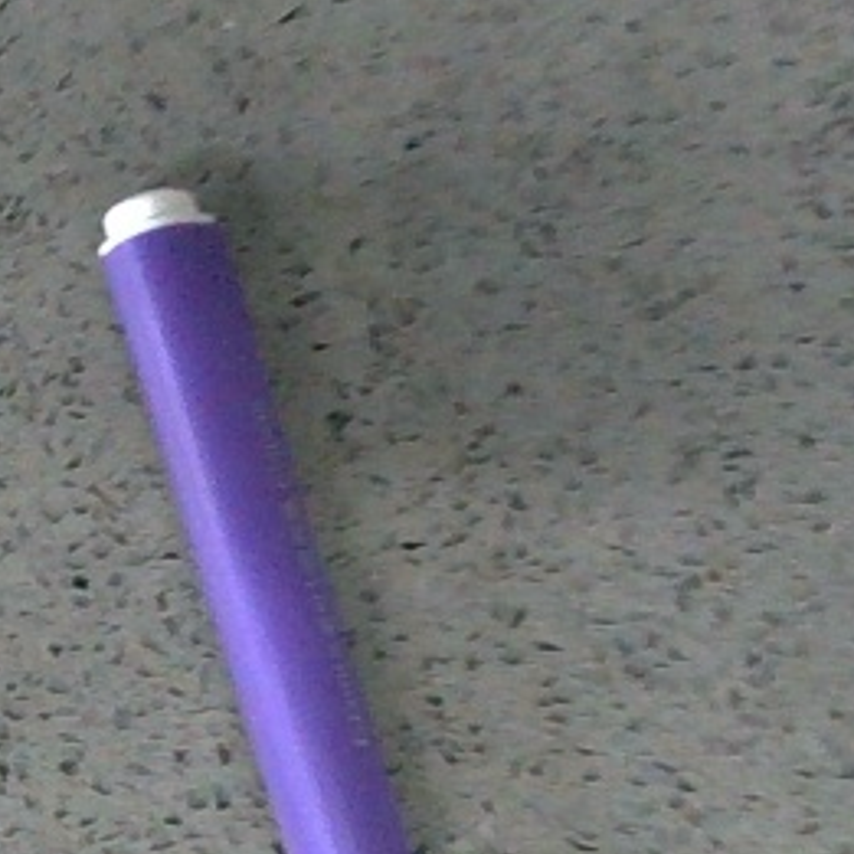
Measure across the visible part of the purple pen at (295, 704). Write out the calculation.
True size ≈ 1.4 cm
Endpoints: (246, 720), (359, 685)
Size in the image = √((359 - 246)² + (720 - 685)²) = 118 px
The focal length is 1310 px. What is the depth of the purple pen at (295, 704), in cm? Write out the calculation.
Distance = focal length × true size / size in the image = 1310 × 1.4 / 118 = 15.5 cm
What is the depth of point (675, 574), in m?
0.169
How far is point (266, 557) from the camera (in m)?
0.158
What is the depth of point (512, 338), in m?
0.170
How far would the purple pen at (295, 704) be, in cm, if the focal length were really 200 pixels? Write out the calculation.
Distance = focal length × true size / size in the image = 200 × 1.4 / 118 = 2.4 cm
